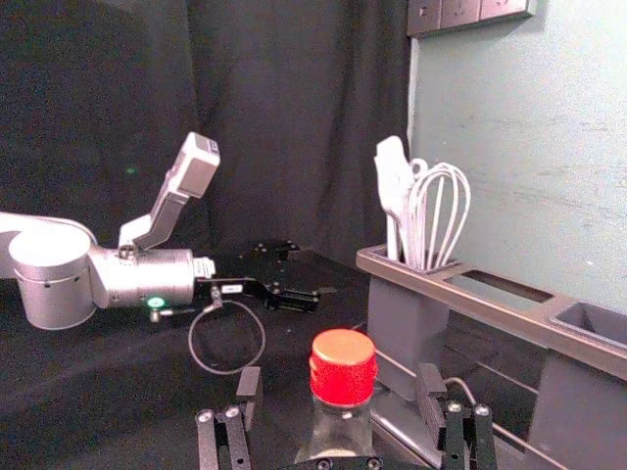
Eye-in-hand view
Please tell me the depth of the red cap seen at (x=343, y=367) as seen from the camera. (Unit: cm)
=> 16.5 cm
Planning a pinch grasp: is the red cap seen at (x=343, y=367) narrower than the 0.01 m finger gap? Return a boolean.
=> False
